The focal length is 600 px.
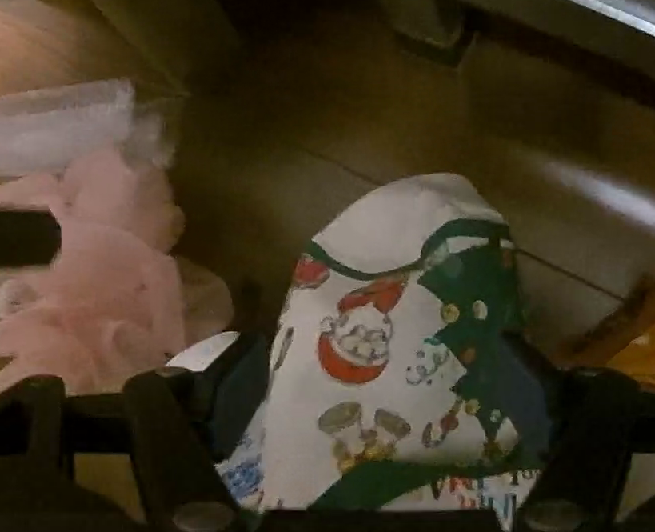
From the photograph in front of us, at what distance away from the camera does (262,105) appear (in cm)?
30.1

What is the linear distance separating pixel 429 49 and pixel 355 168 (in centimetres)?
6.8

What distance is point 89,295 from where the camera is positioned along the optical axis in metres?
0.238

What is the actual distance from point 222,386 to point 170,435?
2.3 cm

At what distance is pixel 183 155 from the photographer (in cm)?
31.2

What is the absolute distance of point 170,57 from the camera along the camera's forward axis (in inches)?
10.68

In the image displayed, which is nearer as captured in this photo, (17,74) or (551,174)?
(551,174)

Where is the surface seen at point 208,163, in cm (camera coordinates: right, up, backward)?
(-6.4, 5.3, -30.9)

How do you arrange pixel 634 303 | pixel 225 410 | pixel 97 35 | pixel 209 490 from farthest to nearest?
pixel 97 35, pixel 634 303, pixel 225 410, pixel 209 490

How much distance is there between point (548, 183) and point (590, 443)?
0.205 metres

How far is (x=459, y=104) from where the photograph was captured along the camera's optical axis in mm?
270

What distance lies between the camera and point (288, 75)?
0.976ft

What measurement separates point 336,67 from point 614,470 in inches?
10.20

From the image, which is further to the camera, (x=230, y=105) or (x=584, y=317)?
(x=230, y=105)

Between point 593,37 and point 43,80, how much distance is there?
343 millimetres

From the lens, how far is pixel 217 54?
28.5cm

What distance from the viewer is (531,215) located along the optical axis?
25.8 cm

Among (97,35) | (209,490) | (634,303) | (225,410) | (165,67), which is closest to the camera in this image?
(209,490)

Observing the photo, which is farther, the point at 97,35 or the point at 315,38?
the point at 97,35

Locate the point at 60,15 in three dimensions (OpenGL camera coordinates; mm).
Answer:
(-191, 168, -361)

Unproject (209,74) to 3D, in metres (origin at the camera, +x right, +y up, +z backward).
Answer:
(-0.062, 0.097, -0.294)

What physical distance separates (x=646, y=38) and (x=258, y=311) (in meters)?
0.216

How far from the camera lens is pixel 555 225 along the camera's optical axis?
10.03 inches
